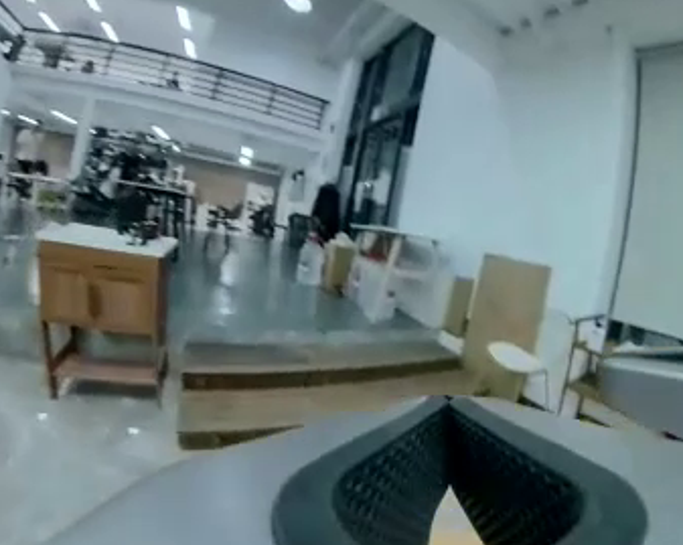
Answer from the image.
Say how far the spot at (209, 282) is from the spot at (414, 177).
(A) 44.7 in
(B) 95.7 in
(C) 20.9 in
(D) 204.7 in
B
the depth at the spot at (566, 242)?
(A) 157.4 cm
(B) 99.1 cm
A
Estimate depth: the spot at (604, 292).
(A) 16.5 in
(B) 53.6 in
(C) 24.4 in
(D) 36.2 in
B
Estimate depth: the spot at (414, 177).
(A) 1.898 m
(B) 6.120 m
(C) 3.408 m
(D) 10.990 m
C
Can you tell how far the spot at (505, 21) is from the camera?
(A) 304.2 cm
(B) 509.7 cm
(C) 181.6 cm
C
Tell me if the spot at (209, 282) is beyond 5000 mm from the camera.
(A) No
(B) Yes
A
